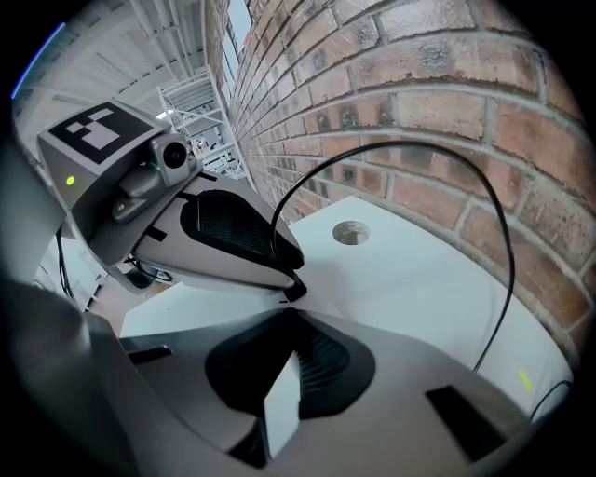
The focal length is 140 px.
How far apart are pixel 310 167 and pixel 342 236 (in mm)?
272

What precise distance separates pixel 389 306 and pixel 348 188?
254 millimetres

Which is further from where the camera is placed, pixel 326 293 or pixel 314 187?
pixel 314 187

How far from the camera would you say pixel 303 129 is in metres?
0.325

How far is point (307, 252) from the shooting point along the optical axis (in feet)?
0.654

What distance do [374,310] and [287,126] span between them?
50.9 cm

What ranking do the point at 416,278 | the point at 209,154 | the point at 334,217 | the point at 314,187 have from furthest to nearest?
the point at 209,154 → the point at 314,187 → the point at 334,217 → the point at 416,278

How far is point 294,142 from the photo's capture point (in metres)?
0.395

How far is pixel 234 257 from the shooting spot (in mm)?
92

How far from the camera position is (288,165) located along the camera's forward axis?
0.530 m

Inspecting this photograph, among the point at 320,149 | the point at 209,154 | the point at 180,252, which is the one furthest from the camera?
the point at 209,154

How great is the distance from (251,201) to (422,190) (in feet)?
0.728

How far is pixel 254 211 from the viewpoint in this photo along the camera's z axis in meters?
0.119

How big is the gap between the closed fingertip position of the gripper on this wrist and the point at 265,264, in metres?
0.036

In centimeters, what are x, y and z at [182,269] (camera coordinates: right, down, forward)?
(-7.3, 2.2, 7.2)

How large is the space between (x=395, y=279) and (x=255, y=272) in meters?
0.147

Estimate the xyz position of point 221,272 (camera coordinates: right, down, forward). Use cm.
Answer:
(-5.1, 2.5, 8.5)

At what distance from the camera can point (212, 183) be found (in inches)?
4.45

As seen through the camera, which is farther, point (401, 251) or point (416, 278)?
point (401, 251)

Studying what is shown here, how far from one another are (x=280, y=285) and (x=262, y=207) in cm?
7.0

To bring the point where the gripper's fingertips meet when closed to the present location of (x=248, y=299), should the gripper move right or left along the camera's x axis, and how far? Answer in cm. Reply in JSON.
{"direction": "left", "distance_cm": 5.3}

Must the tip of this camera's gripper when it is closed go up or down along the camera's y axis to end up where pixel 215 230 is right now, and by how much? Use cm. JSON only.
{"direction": "up", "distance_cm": 5.8}

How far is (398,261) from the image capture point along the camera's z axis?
15.0 cm

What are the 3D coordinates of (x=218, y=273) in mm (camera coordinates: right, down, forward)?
(-52, 25, 84)

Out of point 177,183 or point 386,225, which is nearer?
point 177,183

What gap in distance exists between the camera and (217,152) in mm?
1370

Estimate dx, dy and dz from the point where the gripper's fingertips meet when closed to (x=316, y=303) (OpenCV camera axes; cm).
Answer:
(2.5, 1.3, 2.1)
